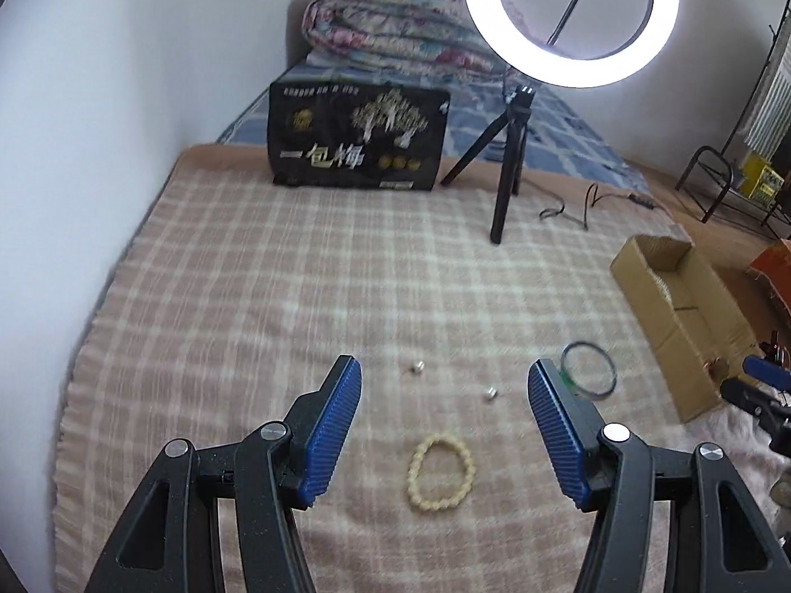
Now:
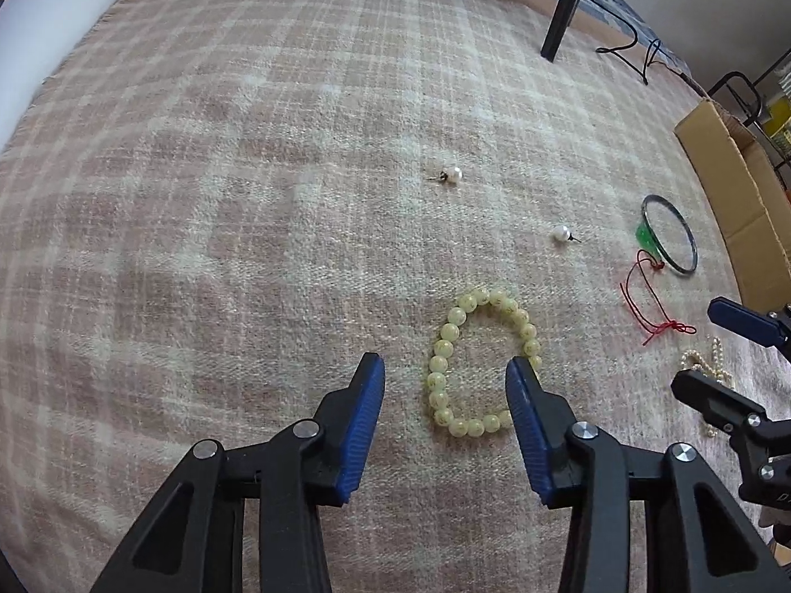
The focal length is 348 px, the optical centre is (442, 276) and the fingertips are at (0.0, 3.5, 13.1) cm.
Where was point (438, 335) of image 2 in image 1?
[412, 459]
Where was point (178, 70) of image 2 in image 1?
[237, 291]
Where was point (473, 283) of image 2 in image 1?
[431, 429]
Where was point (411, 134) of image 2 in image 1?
[392, 343]
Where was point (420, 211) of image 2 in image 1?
[399, 392]
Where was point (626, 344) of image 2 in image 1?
[539, 454]
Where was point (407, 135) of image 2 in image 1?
[390, 344]
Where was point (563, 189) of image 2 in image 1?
[493, 361]
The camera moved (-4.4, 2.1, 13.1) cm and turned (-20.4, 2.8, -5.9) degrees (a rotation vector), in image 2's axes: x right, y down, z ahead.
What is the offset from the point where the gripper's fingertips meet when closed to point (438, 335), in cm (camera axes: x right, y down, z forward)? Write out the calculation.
In image 1: (412, 459)
Lens distortion: too large to triangulate
Estimated depth ≈ 14.3 cm
Right of the camera = (x - centre x) × depth / focal length = (438 - 442) × 14.3 / 348 = -0.2 cm
Down from the camera = (y - centre y) × depth / focal length = (335 - 276) × 14.3 / 348 = 2.4 cm
Offset = (right, down, depth) - fingertips = (-0.2, 2.4, 14.3) - (0.0, 3.5, 13.1) = (-0.2, -1.1, 1.2) cm
Between the fingers? maybe
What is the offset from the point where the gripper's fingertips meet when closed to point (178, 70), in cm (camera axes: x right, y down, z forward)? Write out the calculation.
In image 1: (237, 291)
Lens distortion: too large to triangulate
Estimated depth ≈ 14.5 cm
Right of the camera ≈ -17.1 cm
Down from the camera ≈ -13.3 cm
Offset = (right, down, depth) - fingertips = (-17.1, -13.3, 14.5) - (0.0, 3.5, 13.1) = (-17.1, -16.8, 1.4) cm
Between the fingers? no
